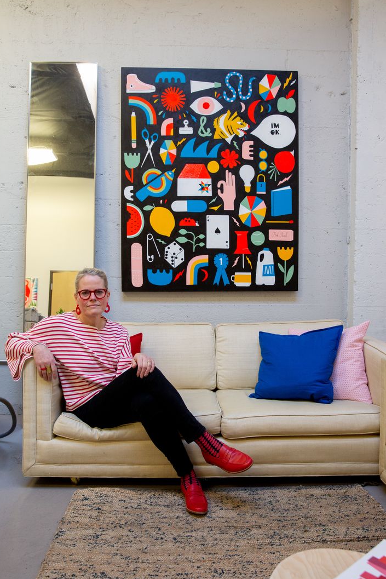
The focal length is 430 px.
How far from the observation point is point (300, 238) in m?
3.04

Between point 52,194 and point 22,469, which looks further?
point 52,194

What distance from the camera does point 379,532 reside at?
1.68 m

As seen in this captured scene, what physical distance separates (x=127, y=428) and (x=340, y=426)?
1039 mm

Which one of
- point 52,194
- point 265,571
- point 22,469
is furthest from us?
point 52,194

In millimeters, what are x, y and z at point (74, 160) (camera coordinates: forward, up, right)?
(2908, 879, -805)

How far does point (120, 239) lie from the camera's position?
300cm

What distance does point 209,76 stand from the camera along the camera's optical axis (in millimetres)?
2933

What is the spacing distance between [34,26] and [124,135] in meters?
0.97

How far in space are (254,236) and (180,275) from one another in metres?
0.58

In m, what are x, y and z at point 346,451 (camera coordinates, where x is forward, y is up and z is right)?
(2.10, -0.79, 0.75)

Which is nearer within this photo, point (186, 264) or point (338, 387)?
point (338, 387)

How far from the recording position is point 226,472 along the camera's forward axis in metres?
2.04

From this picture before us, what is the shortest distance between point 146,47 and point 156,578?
10.0 feet

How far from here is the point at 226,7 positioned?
2986mm

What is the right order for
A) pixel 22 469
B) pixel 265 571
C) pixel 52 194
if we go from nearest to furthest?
pixel 265 571
pixel 22 469
pixel 52 194

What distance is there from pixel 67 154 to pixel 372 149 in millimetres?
2083

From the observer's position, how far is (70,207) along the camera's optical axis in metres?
2.91

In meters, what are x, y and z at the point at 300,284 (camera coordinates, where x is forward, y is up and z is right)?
(3.06, 0.04, 0.77)

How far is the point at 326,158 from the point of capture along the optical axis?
3043mm

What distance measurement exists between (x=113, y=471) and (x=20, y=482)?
1.58 ft

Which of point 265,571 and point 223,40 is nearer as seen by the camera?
point 265,571

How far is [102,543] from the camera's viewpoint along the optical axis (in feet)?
5.33
